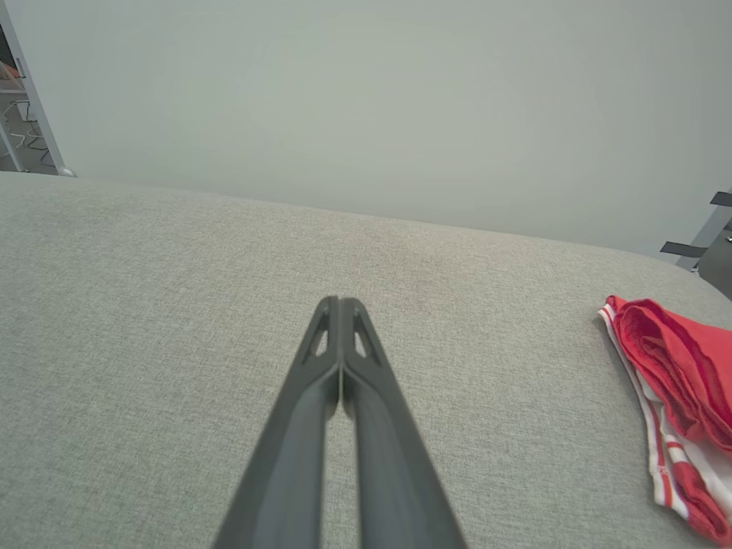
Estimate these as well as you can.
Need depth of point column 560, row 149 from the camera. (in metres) 0.580 m.
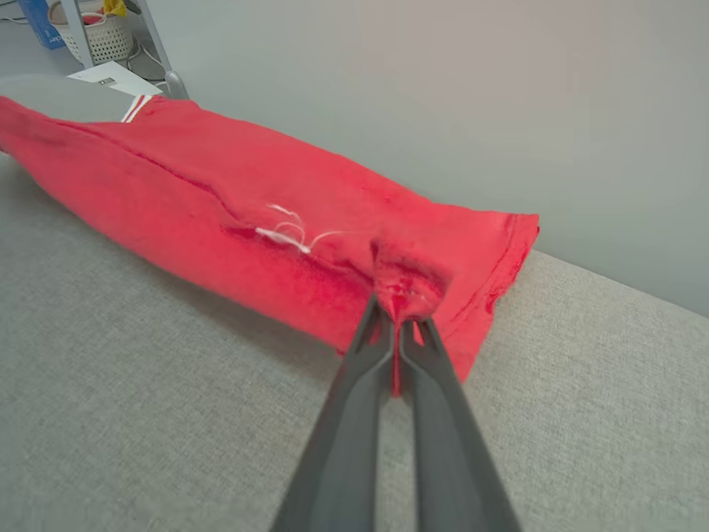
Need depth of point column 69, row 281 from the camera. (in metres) 0.258 m.
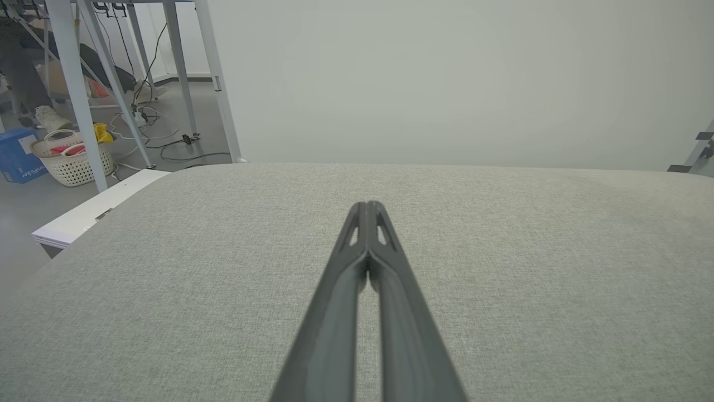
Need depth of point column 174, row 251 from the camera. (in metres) 0.286 m.
